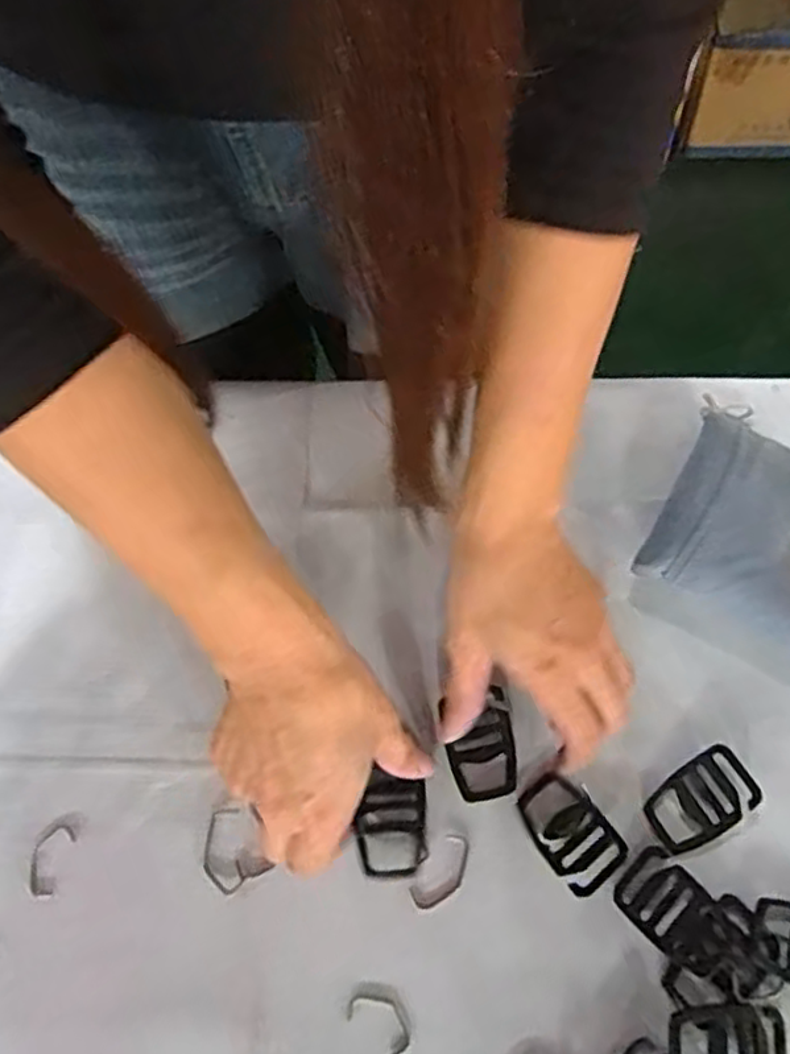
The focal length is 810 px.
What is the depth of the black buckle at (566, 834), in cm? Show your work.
Edges: (530, 782), (607, 881)
Actual size ≈ 6.2 cm
Size in the image = √((607 - 530)² + (881 - 782)²) = 125 px
Depth = focal length × actual size / size in the image = 810 × 6.2 / 125 = 40.2 cm
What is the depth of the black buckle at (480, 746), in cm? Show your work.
Edges: (491, 683), (507, 795)
Actual size ≈ 5.9 cm
Size in the image = √((507 - 491)² + (795 - 683)²) = 113 px
Depth = focal length × actual size / size in the image = 810 × 5.9 / 113 = 42.3 cm
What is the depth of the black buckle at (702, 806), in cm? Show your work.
Edges: (654, 836), (746, 768)
Actual size ≈ 5.8 cm
Size in the image = √((746 - 654)² + (836 - 768)²) = 114 px
Depth = focal length × actual size / size in the image = 810 × 5.8 / 114 = 41.2 cm
